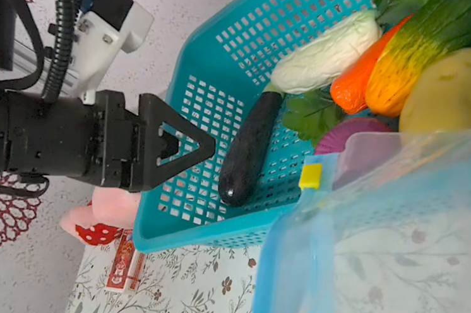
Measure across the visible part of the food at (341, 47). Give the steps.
Actual size ~ 11.5 cm
Opposite edges: (278, 88), (377, 25)
Apparent size = sqrt((377 - 278)**2 + (88 - 25)**2) = 117 px
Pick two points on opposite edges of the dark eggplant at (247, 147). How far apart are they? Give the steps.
Actual size ~ 13.2 cm
Opposite edges: (229, 205), (267, 90)
Apparent size = sqrt((267 - 229)**2 + (205 - 90)**2) = 121 px
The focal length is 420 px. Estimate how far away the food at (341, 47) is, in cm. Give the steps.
Distance from the camera = focal length * actual size / apparent size = 420 * 11.5 / 117 = 41.3 cm
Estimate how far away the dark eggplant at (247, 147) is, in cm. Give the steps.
Distance from the camera = focal length * actual size / apparent size = 420 * 13.2 / 121 = 45.8 cm
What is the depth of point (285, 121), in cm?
40.0
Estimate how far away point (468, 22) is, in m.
0.322
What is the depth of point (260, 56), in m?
0.496
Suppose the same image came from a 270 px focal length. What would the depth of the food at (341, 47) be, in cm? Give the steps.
Distance from the camera = focal length * actual size / apparent size = 270 * 11.5 / 117 = 26.5 cm
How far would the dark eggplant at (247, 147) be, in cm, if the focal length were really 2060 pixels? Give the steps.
Distance from the camera = focal length * actual size / apparent size = 2060 * 13.2 / 121 = 224.7 cm
